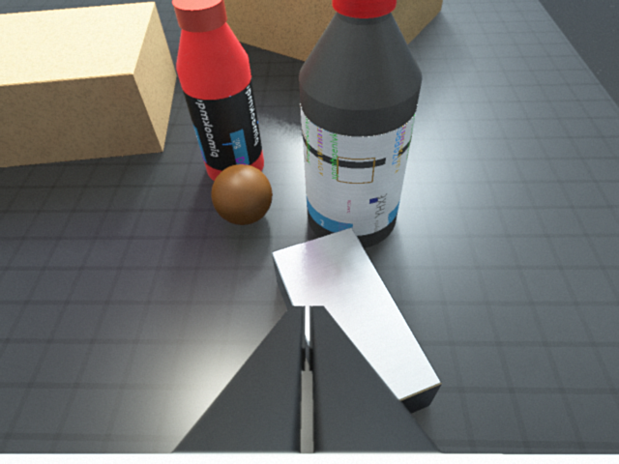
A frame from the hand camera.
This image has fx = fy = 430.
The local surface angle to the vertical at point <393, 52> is 32°.
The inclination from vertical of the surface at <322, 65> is 32°.
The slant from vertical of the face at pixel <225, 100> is 1°.
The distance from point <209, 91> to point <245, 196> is 7.1 centimetres.
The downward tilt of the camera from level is 50°.
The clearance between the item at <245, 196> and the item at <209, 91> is 1.3 centimetres.
